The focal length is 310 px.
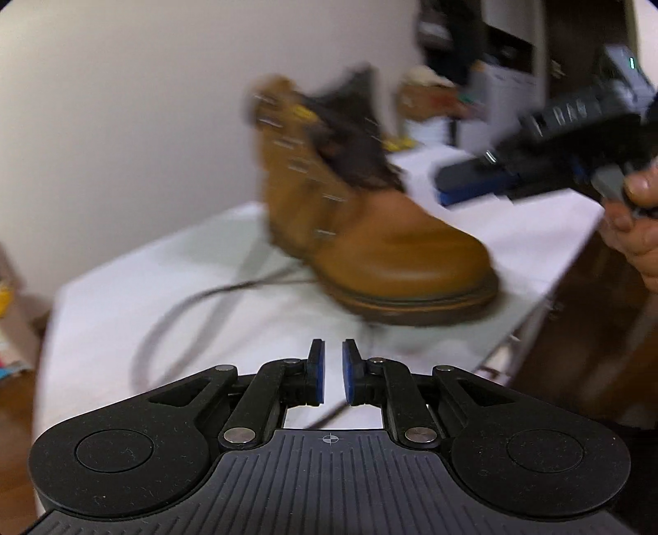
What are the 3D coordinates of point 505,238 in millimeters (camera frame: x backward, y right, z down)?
(-318, 209, -39)

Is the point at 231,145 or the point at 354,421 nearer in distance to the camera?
the point at 354,421

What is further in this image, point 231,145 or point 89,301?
point 231,145

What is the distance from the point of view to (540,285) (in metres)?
0.249

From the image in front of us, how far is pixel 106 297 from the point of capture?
0.297 meters

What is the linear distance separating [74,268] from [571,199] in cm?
199.0

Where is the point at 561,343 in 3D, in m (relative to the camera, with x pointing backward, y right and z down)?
(-0.910, 0.895, 0.275)

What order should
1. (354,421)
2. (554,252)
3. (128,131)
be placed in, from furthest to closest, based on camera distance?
(128,131)
(554,252)
(354,421)

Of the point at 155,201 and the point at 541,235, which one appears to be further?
the point at 155,201

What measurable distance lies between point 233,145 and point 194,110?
304 mm

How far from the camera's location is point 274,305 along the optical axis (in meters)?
0.263

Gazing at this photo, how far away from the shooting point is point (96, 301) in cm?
29.2

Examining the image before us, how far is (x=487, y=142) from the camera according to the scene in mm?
2316

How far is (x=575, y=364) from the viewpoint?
83.3 centimetres

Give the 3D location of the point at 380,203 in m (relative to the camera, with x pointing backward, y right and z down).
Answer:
(-0.232, 0.040, -0.052)

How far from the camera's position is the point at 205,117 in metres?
1.350

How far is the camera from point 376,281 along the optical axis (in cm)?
20.4

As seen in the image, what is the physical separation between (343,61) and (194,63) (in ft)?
3.065

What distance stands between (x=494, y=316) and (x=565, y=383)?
0.971m

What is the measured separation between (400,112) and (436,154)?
67.94 inches

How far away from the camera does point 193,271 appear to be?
0.321 meters

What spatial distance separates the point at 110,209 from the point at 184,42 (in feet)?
3.041

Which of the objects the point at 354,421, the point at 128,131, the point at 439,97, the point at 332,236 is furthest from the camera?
the point at 439,97
